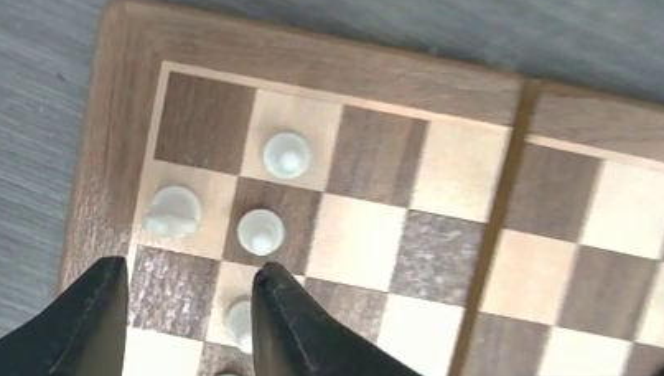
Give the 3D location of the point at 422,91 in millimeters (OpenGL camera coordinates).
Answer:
(29, 32, -250)

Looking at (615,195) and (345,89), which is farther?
(615,195)

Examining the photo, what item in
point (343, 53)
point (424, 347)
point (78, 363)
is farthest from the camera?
point (424, 347)

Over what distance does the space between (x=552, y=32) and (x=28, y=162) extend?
0.664 feet

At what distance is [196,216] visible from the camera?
0.24m

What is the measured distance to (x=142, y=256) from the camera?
0.24m

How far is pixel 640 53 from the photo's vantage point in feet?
0.95

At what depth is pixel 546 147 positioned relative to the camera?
0.855 feet

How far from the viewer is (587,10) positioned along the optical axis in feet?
0.93

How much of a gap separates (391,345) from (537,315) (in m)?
0.05

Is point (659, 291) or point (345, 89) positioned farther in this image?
point (659, 291)

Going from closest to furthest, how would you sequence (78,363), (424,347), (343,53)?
1. (78,363)
2. (343,53)
3. (424,347)

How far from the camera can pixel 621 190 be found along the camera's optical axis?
268mm

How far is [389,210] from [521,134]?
51mm

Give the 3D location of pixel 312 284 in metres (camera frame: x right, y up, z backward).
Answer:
(-0.008, -0.034, -0.255)

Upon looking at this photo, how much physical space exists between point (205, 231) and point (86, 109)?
5.9 cm

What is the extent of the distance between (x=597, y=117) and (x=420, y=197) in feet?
0.21

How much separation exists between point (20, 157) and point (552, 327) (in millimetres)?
205

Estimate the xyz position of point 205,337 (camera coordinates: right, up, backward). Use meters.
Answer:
(-0.046, -0.054, -0.252)

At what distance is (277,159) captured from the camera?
24.0 cm

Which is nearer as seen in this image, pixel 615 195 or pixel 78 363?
pixel 78 363

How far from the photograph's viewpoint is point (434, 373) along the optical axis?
0.27 metres

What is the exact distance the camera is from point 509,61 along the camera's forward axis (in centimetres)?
28.1
